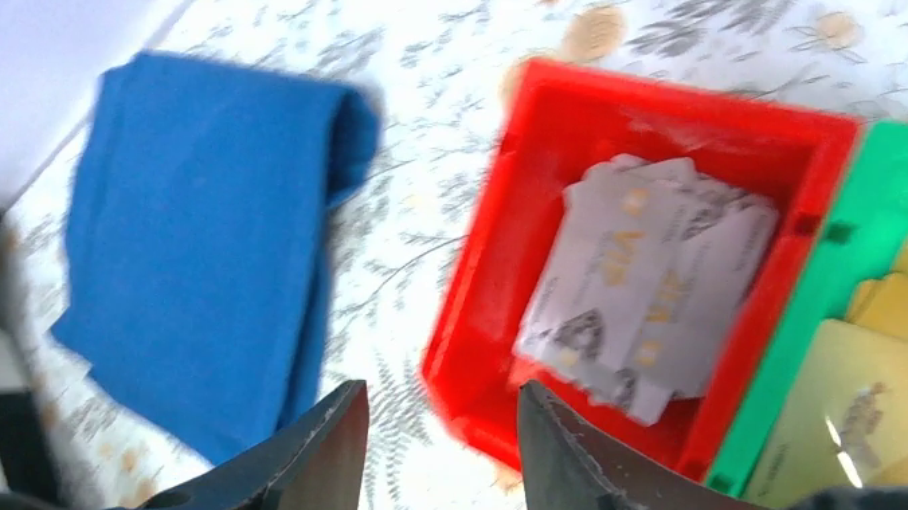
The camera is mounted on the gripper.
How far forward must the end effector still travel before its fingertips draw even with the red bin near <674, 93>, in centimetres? 11.2 centimetres
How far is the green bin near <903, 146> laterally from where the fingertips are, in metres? Right by 0.137 metres
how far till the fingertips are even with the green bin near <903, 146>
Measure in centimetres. 6.7 centimetres
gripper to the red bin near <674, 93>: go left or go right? Right
